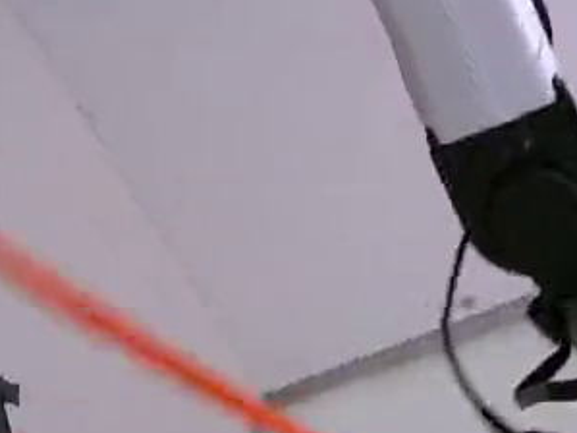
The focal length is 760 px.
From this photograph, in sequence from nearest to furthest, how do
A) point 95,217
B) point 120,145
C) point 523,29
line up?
point 523,29 < point 95,217 < point 120,145

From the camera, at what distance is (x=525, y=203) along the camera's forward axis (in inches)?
10.80

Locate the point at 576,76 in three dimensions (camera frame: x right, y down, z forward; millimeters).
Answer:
(309, -150, 779)

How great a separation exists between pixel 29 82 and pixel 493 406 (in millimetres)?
611

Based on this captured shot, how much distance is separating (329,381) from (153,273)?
0.27m

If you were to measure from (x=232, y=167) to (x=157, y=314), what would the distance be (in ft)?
0.61

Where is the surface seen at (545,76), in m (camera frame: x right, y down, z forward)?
(0.092, -0.050, 0.261)

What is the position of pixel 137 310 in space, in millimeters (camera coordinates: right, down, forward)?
(-162, 100, 866)

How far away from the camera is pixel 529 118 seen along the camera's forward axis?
0.870ft

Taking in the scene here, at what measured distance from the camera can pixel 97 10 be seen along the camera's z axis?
846mm

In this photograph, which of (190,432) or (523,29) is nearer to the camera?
(523,29)

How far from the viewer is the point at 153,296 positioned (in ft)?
2.96

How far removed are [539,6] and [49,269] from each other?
60.0 centimetres

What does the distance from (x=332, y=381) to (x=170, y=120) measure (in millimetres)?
397

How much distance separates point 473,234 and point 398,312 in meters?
0.68

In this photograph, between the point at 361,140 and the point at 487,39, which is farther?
the point at 361,140

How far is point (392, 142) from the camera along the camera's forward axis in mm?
858

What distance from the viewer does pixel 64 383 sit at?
2.384 feet

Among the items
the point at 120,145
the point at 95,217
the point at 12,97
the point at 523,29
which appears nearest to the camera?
the point at 523,29

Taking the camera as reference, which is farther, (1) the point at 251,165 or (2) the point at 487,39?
(1) the point at 251,165

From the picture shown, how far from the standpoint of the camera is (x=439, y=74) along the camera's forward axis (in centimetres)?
26.9

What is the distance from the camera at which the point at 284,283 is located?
37.88 inches

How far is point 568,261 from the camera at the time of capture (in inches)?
11.03
